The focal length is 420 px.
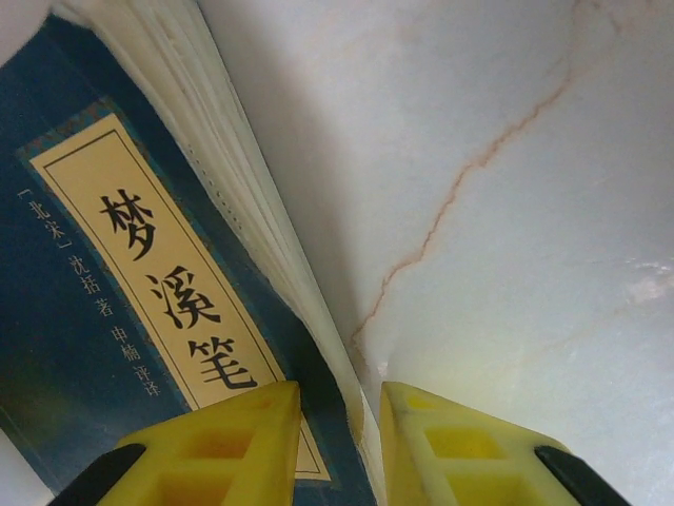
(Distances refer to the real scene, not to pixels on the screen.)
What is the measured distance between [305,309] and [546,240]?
4.6 cm

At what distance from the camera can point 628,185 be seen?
2.55 inches

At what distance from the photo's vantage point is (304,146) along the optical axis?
0.08 metres

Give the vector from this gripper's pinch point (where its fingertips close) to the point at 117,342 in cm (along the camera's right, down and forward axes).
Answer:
(-5.4, -1.2, 0.6)

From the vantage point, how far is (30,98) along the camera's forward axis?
0.07m

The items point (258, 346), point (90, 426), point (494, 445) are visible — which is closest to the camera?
point (494, 445)

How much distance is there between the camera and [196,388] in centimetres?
9.9

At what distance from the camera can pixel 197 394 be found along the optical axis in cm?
10.0

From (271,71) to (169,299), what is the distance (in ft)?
0.17

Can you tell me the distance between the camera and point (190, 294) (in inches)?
3.40

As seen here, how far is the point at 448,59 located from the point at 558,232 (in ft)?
0.11

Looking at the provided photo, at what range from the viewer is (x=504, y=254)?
7.5 centimetres

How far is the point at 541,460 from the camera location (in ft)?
0.20

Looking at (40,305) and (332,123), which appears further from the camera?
(40,305)

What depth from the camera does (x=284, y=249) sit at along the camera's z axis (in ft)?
0.26

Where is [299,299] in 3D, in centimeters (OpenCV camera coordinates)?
(-0.7, 0.9, 8.1)

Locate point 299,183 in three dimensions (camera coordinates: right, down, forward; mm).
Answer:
(-7, -13, 81)

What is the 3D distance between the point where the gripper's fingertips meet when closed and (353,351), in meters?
0.01

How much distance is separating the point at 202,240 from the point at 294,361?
0.03 meters

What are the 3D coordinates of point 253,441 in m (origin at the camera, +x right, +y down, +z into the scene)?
(-0.013, 0.030, 0.066)

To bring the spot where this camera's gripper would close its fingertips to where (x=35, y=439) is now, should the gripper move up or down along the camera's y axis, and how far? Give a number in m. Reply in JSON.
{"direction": "down", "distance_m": 0.026}

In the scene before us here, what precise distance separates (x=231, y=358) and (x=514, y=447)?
0.191 feet

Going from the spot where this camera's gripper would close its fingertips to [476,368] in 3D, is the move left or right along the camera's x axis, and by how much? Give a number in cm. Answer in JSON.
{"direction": "right", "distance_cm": 2.8}

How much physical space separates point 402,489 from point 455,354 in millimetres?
30

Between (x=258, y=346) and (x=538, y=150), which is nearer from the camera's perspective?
(x=538, y=150)

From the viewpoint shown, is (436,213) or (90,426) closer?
(436,213)

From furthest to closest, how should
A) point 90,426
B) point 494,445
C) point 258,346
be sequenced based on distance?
point 90,426, point 258,346, point 494,445
